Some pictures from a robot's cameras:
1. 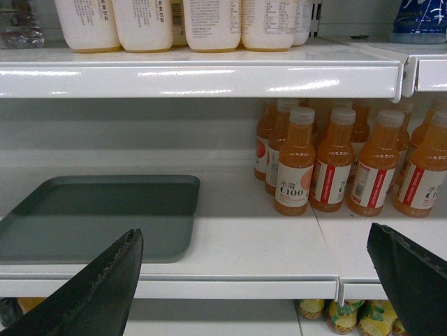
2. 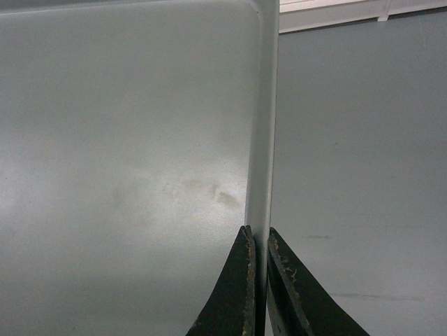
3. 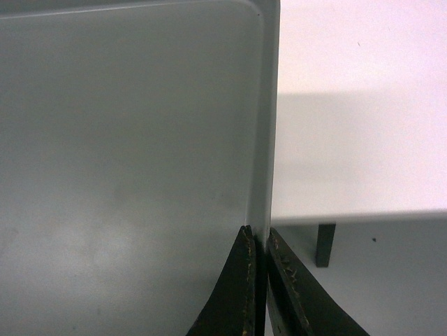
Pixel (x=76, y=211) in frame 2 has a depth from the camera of one hundred twenty-one millimetres.
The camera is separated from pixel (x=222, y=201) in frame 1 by five hundred seventy-four millimetres.
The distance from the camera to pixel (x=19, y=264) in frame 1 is four hundred thirty-six millimetres.
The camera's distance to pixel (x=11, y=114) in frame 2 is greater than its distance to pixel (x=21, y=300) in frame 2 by thirty-five millimetres.
